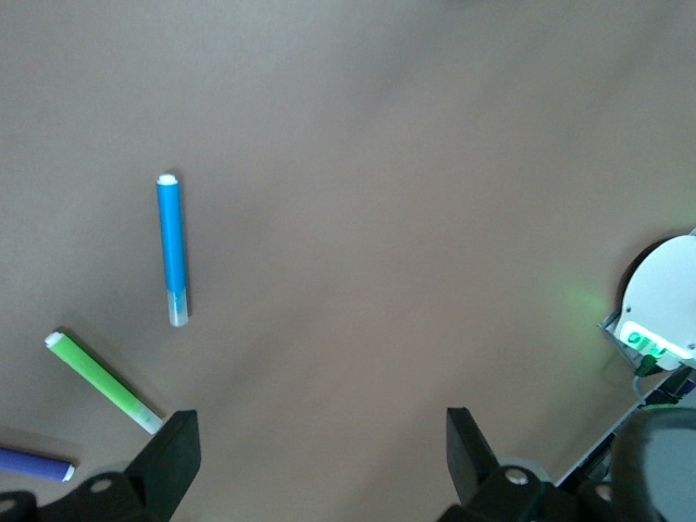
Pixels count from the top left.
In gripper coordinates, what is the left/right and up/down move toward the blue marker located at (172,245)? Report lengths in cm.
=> Move 13.2 cm left and 5.3 cm up.
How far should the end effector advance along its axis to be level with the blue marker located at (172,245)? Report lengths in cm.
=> About 18.6 cm, forward only.
